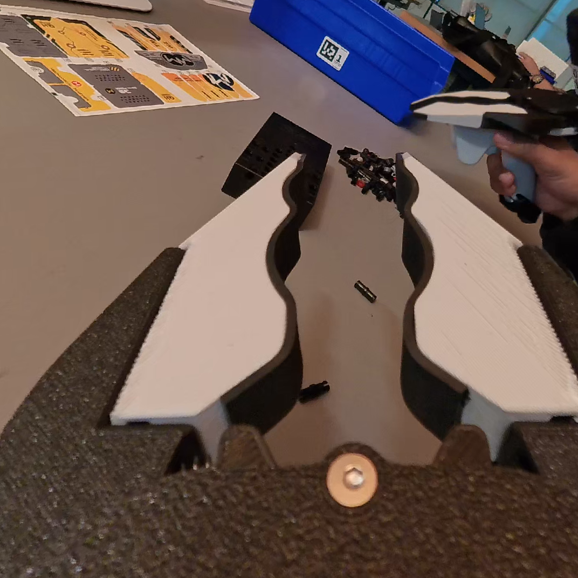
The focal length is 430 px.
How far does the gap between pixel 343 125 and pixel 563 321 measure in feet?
1.44

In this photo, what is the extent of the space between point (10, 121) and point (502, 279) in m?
0.26

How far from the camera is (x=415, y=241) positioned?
98mm

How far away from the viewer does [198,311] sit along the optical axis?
85 millimetres

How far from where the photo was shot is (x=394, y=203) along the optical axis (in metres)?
0.39

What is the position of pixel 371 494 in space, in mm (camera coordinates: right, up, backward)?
(11, -23, -56)

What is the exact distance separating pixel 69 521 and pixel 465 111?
0.39 m

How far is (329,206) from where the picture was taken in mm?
334

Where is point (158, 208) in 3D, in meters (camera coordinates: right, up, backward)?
(-0.069, 0.047, -0.249)

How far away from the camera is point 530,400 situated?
6.4 centimetres

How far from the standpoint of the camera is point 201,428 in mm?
71

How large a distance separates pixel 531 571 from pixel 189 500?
0.04 meters

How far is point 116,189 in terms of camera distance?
24.4cm

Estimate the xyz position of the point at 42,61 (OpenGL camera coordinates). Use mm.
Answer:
(-160, 152, -290)

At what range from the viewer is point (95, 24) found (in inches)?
14.09

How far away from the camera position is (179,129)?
31.0 cm
